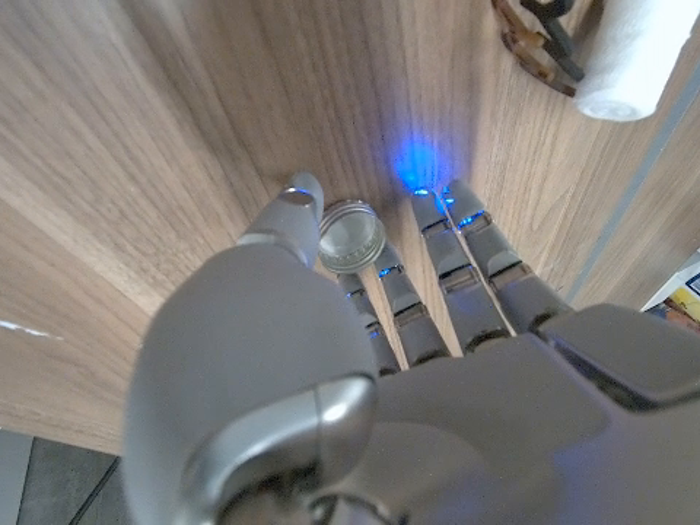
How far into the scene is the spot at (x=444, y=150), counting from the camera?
approximately 16.6 centimeters
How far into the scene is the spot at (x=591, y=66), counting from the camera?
approximately 13.4 centimeters
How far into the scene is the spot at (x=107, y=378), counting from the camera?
approximately 18.9 centimeters
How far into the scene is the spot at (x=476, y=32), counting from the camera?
approximately 13.3 centimeters
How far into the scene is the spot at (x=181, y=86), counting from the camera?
approximately 11.1 centimeters
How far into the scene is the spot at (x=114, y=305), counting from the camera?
approximately 15.8 centimeters
